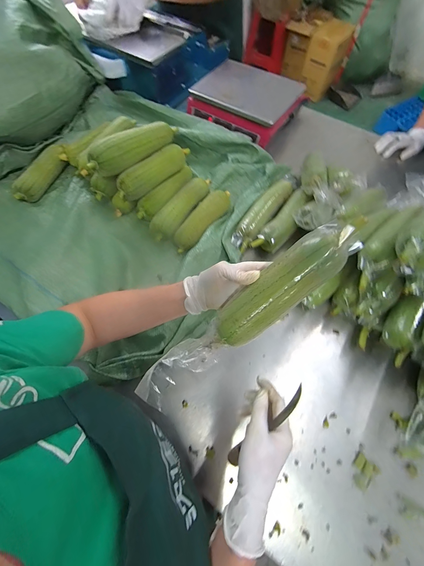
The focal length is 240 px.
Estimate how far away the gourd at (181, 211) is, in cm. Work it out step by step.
Endpoints: (206, 180), (156, 238)
Physical size ≈ 20.3 cm
Size in pixels = √((206 - 156)² + (238 - 180)²) = 77 px
Depth = focal length · physical size / size in pixels = 240 · 20.3 / 77 = 63.3 cm
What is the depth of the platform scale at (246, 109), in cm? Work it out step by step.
Endpoints: (201, 78), (289, 119)
Physical size ≈ 30.4 cm
Size in pixels = √((289 - 201)² + (119 - 78)²) = 97 px
Depth = focal length · physical size / size in pixels = 240 · 30.4 / 97 = 75.2 cm
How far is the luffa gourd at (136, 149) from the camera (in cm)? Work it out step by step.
Endpoints: (92, 169), (167, 123)
Physical size ≈ 21.2 cm
Size in pixels = √((167 - 92)² + (169 - 123)²) = 88 px
Depth = focal length · physical size / size in pixels = 240 · 21.2 / 88 = 57.8 cm
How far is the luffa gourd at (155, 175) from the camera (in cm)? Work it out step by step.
Endpoints: (122, 195), (185, 149)
Physical size ≈ 20.1 cm
Size in pixels = √((185 - 122)² + (195 - 149)²) = 78 px
Depth = focal length · physical size / size in pixels = 240 · 20.1 / 78 = 61.8 cm
